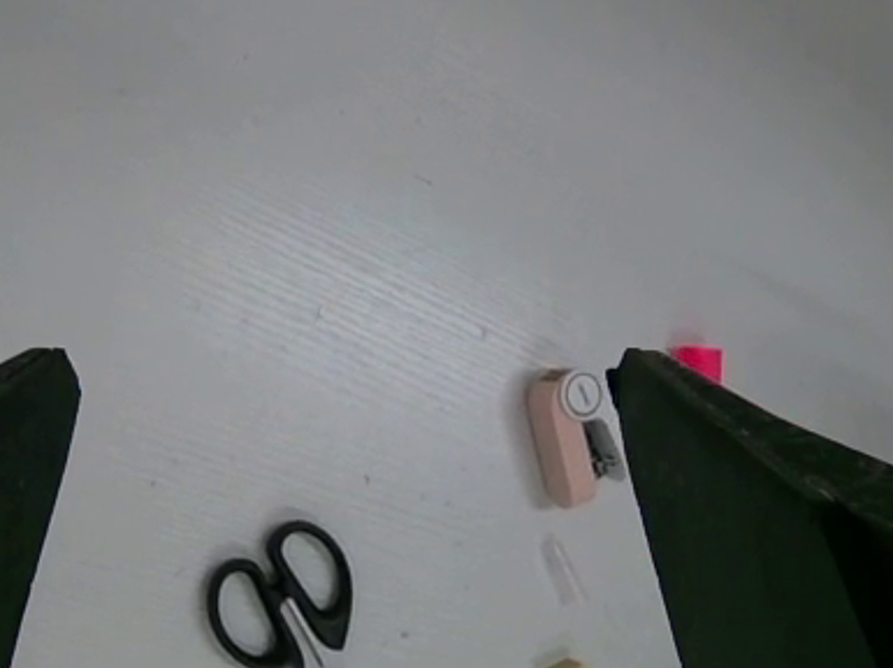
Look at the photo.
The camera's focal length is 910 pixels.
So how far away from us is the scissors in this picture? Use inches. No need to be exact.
approx. 15 inches
